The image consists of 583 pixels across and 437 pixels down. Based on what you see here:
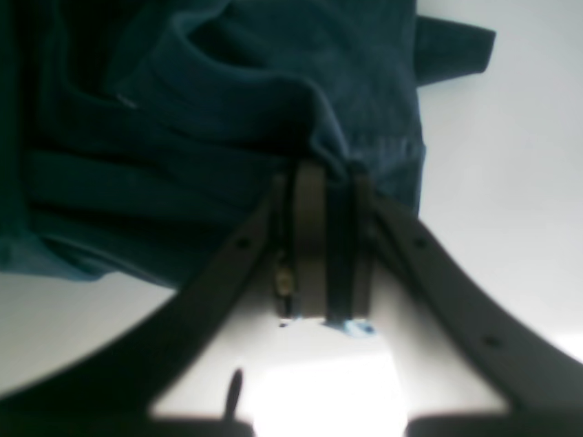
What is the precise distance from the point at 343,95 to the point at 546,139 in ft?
0.375

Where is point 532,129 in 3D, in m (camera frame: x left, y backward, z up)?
(-0.118, -0.171, 0.044)

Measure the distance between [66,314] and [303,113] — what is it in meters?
0.143

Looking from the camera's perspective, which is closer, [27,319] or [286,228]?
[286,228]

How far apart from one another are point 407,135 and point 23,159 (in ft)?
0.454

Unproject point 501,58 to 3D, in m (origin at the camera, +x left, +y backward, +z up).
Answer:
(-0.102, -0.170, 0.077)

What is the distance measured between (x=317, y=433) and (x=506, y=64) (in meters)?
0.199

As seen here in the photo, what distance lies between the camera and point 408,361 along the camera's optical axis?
77 mm

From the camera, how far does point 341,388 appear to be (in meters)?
0.179

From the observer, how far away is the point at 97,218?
13.9 cm

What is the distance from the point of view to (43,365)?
0.604ft

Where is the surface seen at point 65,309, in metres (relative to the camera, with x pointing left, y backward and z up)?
(0.100, -0.181, -0.040)

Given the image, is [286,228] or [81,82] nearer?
[286,228]

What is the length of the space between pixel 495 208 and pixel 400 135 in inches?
3.05

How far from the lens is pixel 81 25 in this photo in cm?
14.9

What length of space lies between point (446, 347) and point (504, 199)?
0.468ft

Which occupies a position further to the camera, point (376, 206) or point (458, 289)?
point (376, 206)

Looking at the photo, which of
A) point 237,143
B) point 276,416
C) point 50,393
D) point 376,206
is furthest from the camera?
point 276,416

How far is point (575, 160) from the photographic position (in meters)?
0.171

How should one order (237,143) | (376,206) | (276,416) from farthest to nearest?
(276,416), (237,143), (376,206)

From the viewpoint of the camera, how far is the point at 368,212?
0.301 feet

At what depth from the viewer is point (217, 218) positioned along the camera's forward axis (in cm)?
13.1

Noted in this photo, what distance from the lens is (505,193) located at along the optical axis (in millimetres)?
173
